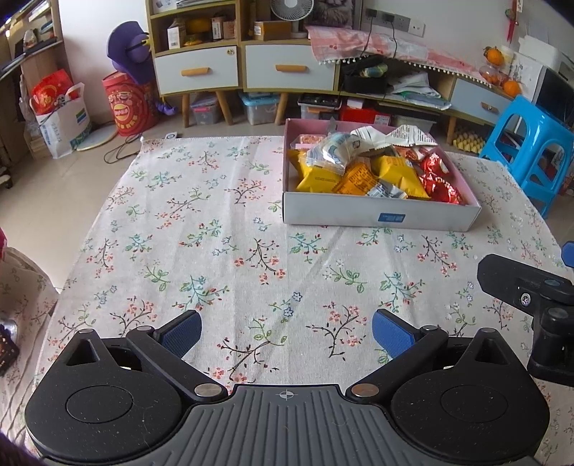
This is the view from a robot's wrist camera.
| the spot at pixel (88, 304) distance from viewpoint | 23 centimeters |
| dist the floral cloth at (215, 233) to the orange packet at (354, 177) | 17 centimeters |
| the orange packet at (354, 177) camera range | 27 centimeters |
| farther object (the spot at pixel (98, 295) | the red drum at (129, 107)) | the red drum at (129, 107) |
